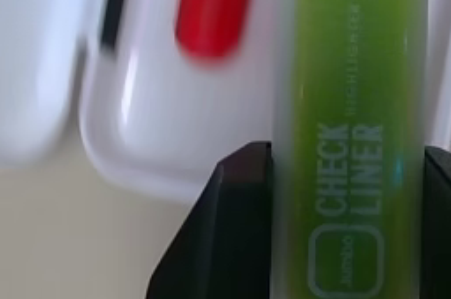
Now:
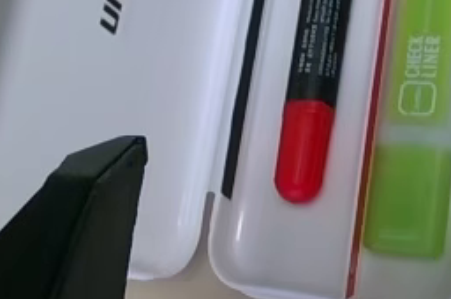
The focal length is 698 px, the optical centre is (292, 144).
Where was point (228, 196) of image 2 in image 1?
[110, 50]
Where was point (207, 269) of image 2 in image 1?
[82, 149]
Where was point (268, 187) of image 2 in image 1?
[167, 39]
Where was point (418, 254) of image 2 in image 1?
hidden
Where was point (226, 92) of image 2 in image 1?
out of view
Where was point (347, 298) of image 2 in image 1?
hidden
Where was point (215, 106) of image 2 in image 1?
out of view
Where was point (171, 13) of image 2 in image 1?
out of view
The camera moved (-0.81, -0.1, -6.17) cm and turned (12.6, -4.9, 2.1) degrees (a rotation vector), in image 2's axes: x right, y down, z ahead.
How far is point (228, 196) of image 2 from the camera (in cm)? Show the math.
Same point in image 1: (110, 50)
Lens distortion: small
Corrected for the turn = (110, 50) rotated by (-12.6, 4.9, -2.1) degrees = (173, 210)
Disparity in x = 173 - 228 = -55 px
Pixels from centre = 173 - 292 = -119 px
Depth = (focal length × move right - pixels from centre × move ahead) / disparity = (698 × (-0.81) - (-119) × (-6.17)) / (-55) = (-565.38 - 734.23) / (-55) = -1299.61 / (-55) = 23.6 cm
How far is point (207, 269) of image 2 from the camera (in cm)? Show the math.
Same point in image 1: (82, 149)
Lens distortion: small
Corrected for the turn = (82, 149) rotated by (-12.6, 4.9, -2.1) degrees = (144, 310)
Disparity in x = 144 - 207 = -63 px
Pixels from centre = 144 - 292 = -148 px
Depth = (focal length × move right - pixels from centre × move ahead) / disparity = (698 × (-0.81) - (-148) × (-6.17)) / (-63) = (-565.38 - 913.16) / (-63) = -1478.54 / (-63) = 23.5 cm
